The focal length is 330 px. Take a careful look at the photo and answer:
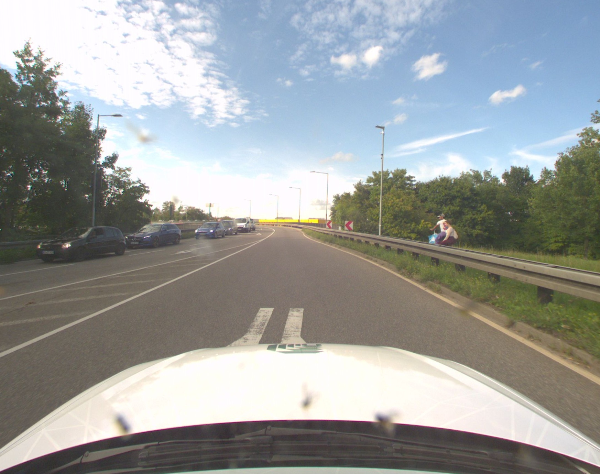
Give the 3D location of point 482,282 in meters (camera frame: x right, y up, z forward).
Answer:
(3.17, -0.77, 5.97)

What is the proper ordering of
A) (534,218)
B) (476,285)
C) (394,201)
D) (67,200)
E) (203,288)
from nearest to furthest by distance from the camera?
(476,285), (203,288), (67,200), (394,201), (534,218)

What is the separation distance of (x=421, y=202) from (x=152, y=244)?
110 ft

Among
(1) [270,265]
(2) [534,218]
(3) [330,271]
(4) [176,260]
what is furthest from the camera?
(2) [534,218]

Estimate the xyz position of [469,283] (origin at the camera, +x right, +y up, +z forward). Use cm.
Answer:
(304, -81, 616)

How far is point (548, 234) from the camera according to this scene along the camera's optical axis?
45.4 metres

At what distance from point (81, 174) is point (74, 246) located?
8.08 metres

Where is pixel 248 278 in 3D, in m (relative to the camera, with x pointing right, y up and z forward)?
(-1.35, -1.05, 8.65)

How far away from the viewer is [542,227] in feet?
153

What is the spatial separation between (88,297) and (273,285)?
12.6ft

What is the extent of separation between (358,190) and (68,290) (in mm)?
42656

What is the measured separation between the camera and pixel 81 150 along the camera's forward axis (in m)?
18.5

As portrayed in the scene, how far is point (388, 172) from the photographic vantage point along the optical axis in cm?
4823

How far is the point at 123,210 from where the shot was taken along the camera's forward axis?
31.3 meters

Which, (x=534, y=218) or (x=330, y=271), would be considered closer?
(x=330, y=271)

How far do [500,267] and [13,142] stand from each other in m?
20.4

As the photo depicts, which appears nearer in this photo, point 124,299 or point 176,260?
point 124,299

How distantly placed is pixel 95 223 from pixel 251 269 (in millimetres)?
19648

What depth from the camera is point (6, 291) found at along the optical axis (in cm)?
738

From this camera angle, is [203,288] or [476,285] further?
[203,288]

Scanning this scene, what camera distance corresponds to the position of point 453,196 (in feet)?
137

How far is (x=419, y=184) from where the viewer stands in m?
48.5

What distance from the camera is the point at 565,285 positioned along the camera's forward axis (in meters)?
4.51
